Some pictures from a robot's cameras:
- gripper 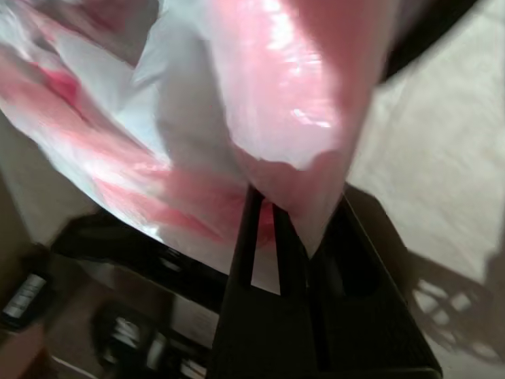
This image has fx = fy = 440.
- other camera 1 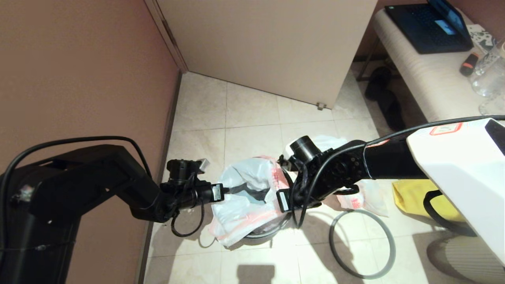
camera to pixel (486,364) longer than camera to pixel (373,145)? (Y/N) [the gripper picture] Y
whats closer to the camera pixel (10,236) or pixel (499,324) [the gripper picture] Pixel (499,324) is nearer the lens.
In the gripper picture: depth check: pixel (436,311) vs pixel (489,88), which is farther pixel (436,311)
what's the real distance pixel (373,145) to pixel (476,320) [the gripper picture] Around 13.0 inches.
